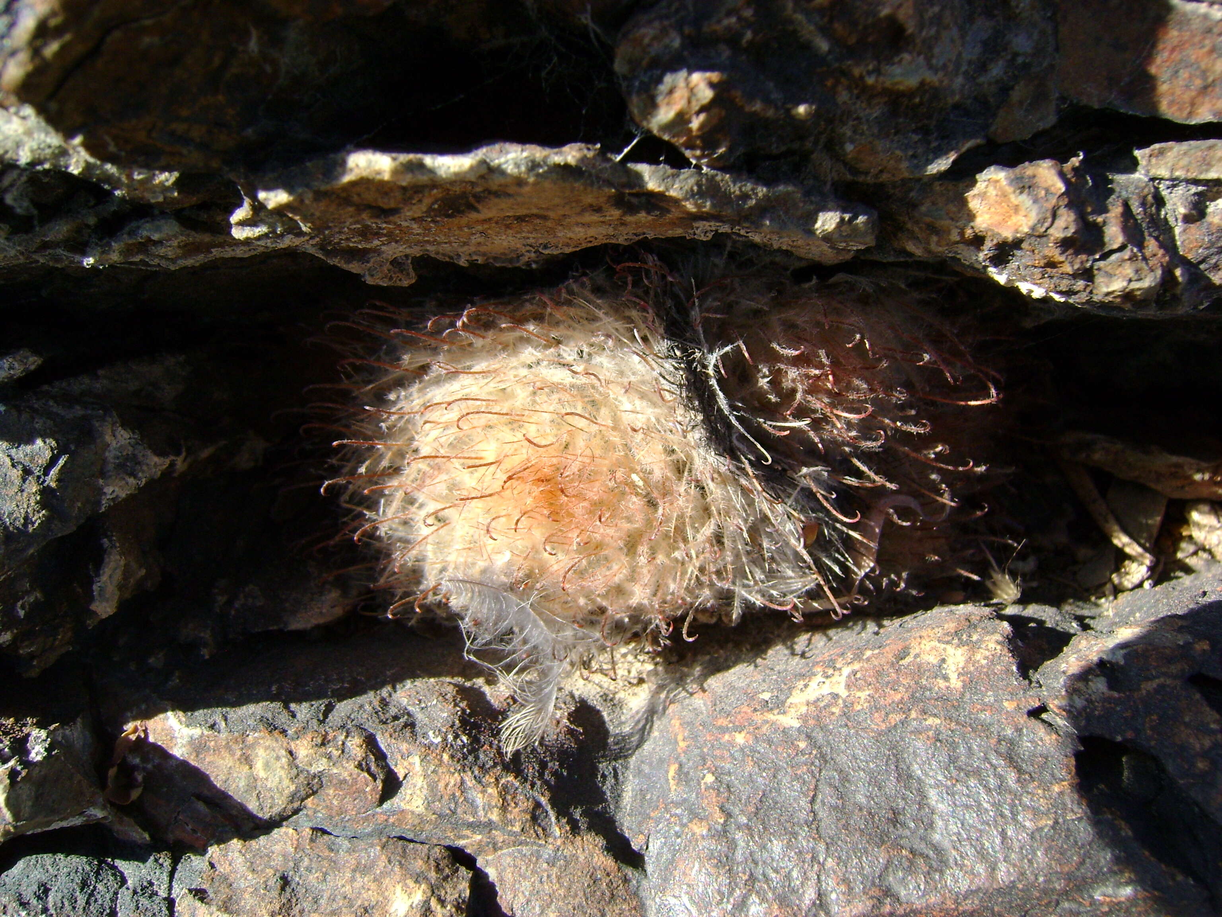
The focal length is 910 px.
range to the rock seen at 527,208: 11.6 cm
